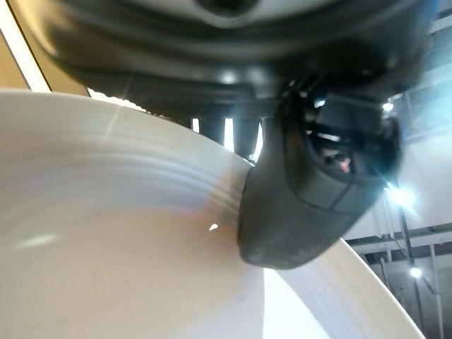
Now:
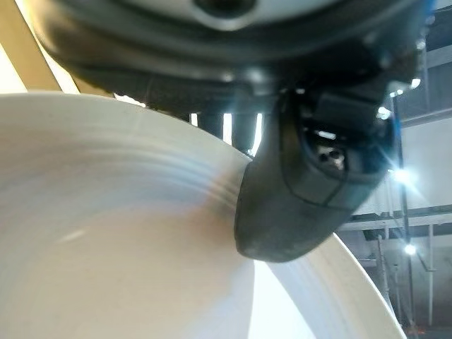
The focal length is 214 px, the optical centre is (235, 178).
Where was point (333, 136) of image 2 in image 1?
on the gripper
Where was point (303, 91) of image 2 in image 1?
on the gripper
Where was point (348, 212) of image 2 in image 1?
on the gripper
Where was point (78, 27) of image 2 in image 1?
on the gripper
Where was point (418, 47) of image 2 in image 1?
on the gripper
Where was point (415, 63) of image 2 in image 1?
on the gripper
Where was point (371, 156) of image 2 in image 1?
on the gripper
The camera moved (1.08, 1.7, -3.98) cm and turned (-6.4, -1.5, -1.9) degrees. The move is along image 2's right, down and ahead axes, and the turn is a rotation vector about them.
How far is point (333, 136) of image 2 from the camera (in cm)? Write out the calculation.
Same point in image 1: it moves with the camera, so can't triangulate
Depth ~ 5.0 cm
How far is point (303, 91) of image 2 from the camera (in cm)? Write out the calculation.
Same point in image 1: it moves with the camera, so can't triangulate
Depth ~ 5.1 cm
